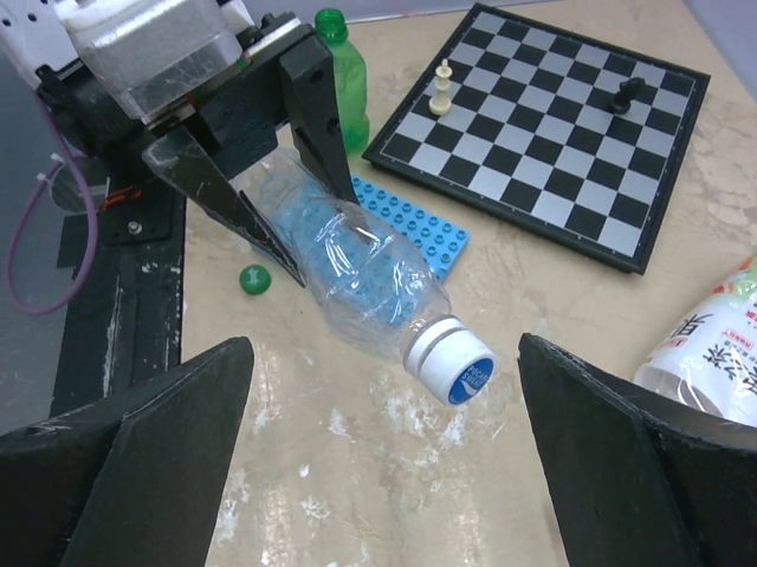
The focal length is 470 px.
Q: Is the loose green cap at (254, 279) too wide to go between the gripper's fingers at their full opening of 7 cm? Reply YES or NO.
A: NO
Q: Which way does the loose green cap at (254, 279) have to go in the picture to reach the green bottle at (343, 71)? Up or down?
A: up
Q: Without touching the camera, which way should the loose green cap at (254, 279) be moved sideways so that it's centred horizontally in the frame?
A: right
